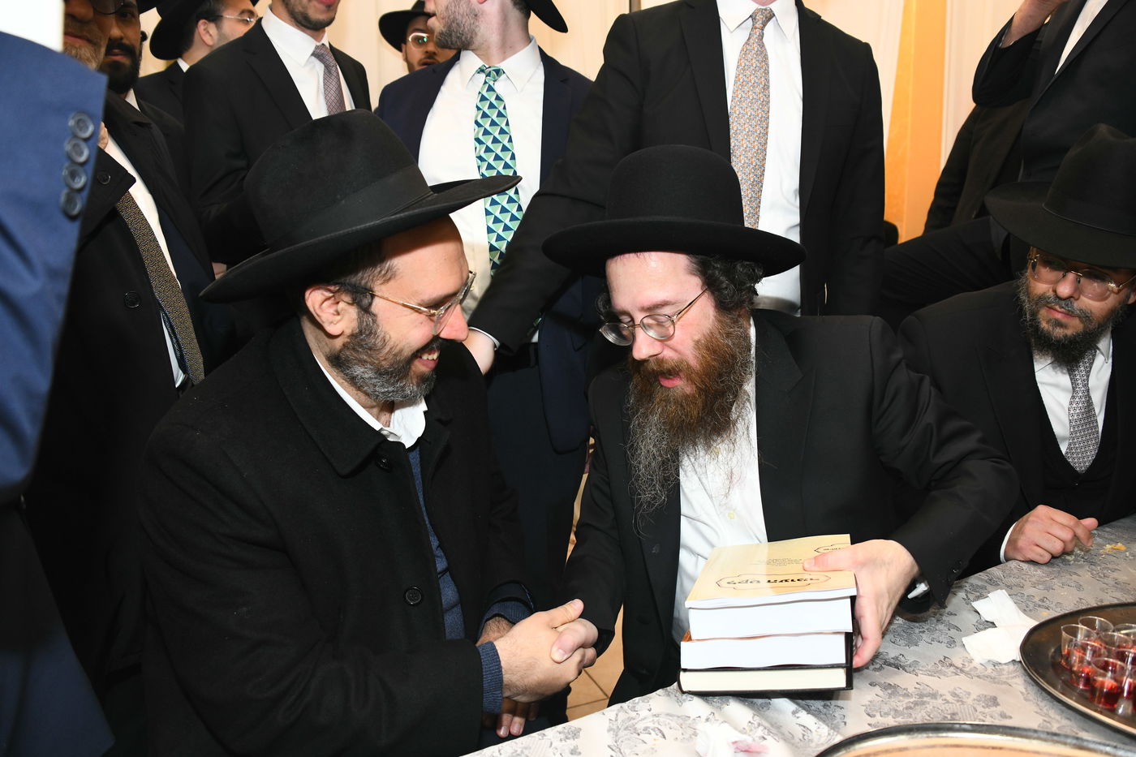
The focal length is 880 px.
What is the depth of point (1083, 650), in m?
0.934
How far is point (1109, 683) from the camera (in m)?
0.868
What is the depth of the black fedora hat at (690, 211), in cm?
124.0
